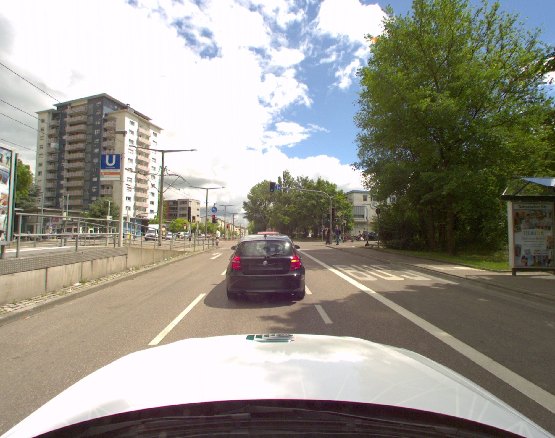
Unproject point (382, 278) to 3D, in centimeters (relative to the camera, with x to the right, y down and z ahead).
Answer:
(317, 179, 878)

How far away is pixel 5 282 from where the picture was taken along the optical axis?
201 inches

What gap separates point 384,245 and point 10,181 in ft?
69.6

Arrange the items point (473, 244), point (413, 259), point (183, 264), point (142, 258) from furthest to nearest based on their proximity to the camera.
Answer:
point (473, 244) → point (413, 259) → point (183, 264) → point (142, 258)

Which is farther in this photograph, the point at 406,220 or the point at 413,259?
the point at 406,220

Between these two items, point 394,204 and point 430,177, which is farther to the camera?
point 394,204

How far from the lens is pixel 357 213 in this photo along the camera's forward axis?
204 ft

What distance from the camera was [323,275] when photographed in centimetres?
938

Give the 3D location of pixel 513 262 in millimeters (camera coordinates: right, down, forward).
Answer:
(7052, 1307, 8906)

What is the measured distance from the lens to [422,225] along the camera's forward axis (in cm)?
2067

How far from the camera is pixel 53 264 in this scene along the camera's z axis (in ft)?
20.7

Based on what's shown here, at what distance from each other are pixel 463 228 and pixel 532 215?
584 inches

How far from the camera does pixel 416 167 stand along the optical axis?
47.2 feet

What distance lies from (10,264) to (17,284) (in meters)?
0.43

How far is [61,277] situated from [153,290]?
6.93ft

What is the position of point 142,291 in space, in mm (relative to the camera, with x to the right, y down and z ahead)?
(-3382, 1787, 6988)

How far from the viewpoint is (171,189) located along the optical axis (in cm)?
2818

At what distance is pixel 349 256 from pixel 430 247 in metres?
6.99

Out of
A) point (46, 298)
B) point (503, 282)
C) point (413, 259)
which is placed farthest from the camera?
point (413, 259)

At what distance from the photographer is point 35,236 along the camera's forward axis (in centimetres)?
584

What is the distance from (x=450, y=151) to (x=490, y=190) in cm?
330

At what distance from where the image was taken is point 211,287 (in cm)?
739

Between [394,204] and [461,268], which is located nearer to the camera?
[461,268]
